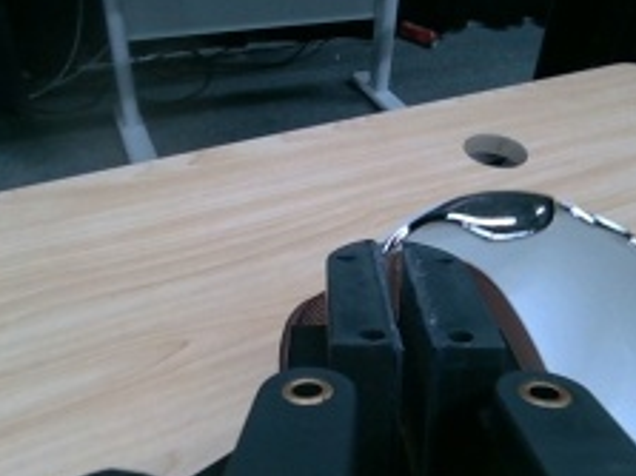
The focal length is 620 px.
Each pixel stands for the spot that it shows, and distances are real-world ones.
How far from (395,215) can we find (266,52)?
1899mm

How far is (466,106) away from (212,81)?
1588 mm

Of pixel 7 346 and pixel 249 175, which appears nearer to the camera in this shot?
pixel 7 346

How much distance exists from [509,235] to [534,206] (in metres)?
0.019

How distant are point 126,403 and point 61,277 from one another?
0.100 metres

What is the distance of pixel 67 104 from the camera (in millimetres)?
1863

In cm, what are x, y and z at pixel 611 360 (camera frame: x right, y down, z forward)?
(11.8, 4.9, 24.3)

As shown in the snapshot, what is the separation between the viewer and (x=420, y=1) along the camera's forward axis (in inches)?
89.13

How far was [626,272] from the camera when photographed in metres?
0.237

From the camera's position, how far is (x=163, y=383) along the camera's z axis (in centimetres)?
30.0

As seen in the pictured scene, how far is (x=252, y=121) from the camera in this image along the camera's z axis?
5.995 ft

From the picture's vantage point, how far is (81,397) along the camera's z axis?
0.954ft

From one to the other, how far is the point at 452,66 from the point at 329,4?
0.649m

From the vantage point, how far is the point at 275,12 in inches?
66.48

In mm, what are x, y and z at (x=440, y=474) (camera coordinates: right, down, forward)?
(16, 31, 79)

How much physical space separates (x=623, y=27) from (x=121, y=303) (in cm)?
116.7

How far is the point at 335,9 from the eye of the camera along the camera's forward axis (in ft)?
5.732

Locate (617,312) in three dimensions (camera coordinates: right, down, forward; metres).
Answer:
(0.119, 0.029, 0.242)

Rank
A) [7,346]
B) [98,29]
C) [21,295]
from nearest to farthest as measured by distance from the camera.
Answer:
[7,346], [21,295], [98,29]

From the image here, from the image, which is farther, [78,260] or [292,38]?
[292,38]

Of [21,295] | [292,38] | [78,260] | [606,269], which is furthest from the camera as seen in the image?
[292,38]

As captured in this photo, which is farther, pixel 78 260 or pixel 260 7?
pixel 260 7

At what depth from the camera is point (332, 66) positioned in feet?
7.006
